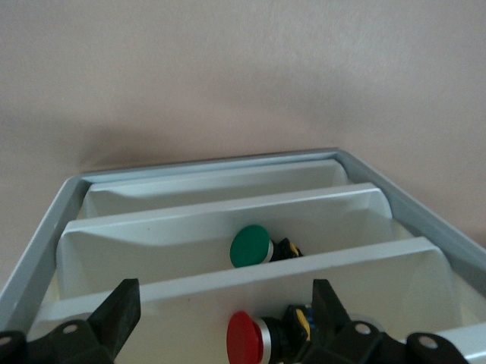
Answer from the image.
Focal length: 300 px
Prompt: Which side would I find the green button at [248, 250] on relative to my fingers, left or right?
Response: I'm going with right.

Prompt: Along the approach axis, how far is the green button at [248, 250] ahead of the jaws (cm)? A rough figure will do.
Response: Looks like 7 centimetres.

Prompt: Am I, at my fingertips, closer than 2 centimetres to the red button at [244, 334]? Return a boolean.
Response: False

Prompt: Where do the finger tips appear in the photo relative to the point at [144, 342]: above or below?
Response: In the photo, the finger tips are above the point at [144, 342].

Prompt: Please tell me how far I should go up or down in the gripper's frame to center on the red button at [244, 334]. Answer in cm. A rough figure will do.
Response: Go 3 centimetres down.

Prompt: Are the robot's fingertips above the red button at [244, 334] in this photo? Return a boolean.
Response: True.

